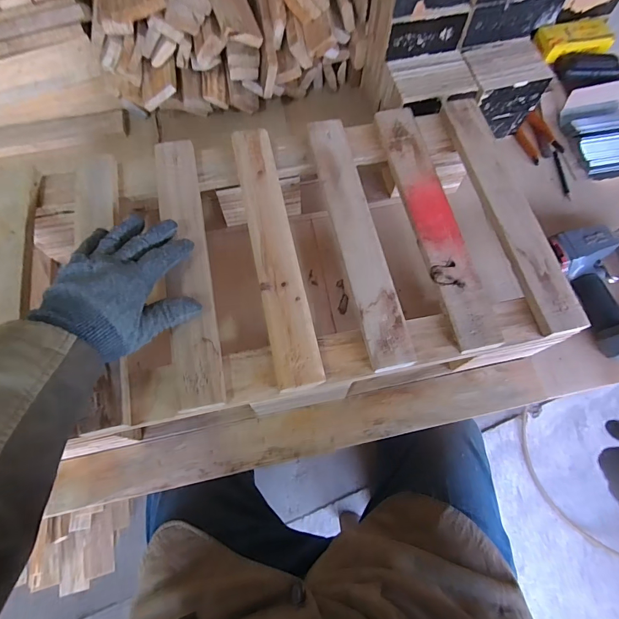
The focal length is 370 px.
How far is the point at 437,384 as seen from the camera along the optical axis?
515mm

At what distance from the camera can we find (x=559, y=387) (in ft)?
1.681

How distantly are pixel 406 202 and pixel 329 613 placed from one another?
459 mm

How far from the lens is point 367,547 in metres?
0.453

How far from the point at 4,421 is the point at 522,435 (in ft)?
3.922

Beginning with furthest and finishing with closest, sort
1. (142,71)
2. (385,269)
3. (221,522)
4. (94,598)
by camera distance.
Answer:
(94,598) → (142,71) → (221,522) → (385,269)

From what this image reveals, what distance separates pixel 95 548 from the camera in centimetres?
81.2

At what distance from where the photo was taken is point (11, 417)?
264 millimetres

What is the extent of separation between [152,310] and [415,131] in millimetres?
409

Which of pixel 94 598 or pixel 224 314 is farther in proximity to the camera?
pixel 94 598

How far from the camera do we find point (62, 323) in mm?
315

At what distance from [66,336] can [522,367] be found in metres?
0.548

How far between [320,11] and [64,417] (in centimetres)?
66.7

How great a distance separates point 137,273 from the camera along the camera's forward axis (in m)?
0.358

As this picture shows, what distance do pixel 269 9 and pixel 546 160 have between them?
52.6 cm

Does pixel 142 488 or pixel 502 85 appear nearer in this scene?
pixel 142 488

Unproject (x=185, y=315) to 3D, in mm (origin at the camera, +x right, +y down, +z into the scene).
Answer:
(-126, 7, 381)

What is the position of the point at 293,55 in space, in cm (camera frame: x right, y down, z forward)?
(-2.4, -40.3, 60.5)

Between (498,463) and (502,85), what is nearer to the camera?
(502,85)

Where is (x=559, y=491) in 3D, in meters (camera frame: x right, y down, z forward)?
(0.697, 0.507, 1.024)

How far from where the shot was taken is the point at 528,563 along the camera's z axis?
966mm

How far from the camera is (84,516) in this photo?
815 mm

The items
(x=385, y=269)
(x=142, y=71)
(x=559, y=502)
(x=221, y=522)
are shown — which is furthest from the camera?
(x=559, y=502)
